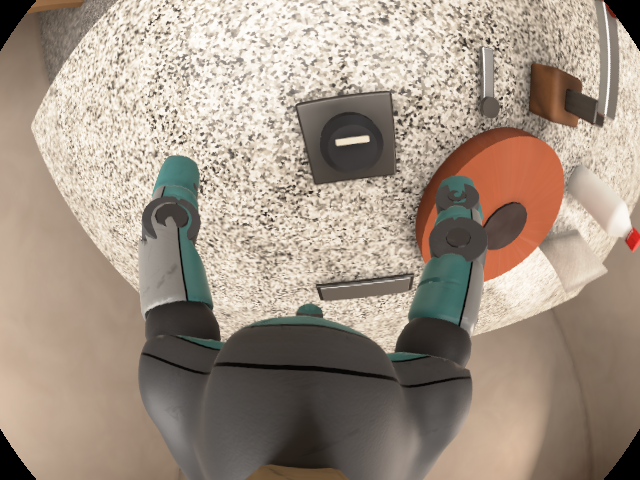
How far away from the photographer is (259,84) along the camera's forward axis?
0.18m

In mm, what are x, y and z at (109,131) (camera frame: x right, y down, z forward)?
(-308, -159, 196)

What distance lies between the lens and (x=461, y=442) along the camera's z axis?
3.225 ft

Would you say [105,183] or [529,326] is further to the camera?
[529,326]

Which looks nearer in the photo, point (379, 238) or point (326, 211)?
point (326, 211)

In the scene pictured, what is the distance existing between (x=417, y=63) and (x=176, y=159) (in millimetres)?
230

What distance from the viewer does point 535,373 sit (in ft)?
3.64

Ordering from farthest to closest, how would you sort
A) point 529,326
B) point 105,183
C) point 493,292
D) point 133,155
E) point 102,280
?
point 529,326 > point 102,280 > point 493,292 > point 105,183 > point 133,155

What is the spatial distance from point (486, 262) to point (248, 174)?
1.283 ft

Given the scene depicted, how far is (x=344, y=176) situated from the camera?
0.25 m

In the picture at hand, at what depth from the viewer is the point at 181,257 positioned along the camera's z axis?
6.0 centimetres

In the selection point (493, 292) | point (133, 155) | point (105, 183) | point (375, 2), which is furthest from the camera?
point (493, 292)

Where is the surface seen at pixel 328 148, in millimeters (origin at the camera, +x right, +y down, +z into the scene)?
(8, -88, 202)

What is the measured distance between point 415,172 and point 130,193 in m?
0.43

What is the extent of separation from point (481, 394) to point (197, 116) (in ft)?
7.65

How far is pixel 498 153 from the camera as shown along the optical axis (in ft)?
0.60

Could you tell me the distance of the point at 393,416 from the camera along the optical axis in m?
0.03

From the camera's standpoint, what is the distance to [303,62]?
0.560ft

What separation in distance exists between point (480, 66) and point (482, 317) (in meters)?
0.65

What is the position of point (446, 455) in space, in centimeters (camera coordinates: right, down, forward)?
(97.9, 166.7, 94.5)

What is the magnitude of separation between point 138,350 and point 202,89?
2043 mm

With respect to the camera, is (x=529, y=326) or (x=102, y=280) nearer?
(x=102, y=280)

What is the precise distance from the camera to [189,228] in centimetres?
6.9
